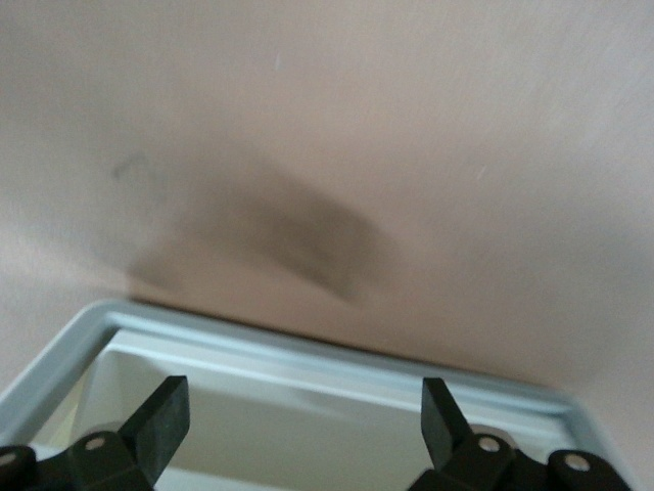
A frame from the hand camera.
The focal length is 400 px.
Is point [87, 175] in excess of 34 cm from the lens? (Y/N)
N

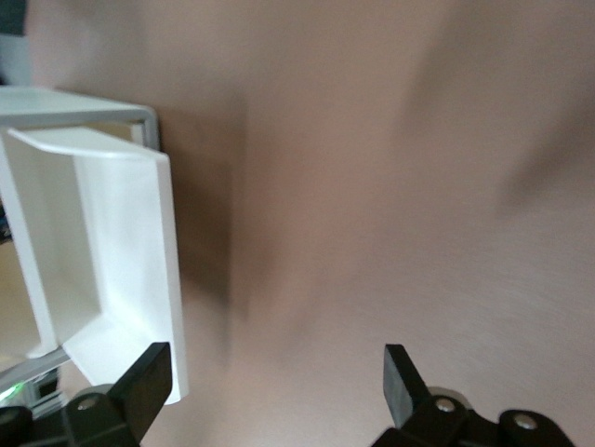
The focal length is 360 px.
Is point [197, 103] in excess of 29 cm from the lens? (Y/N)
Y

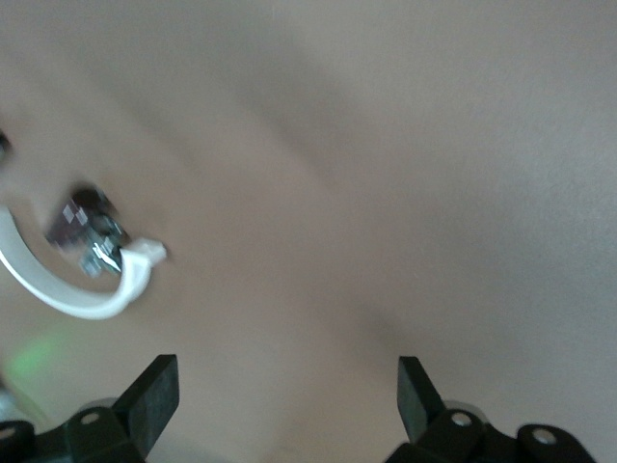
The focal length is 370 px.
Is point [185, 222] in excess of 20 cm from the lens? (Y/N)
Y

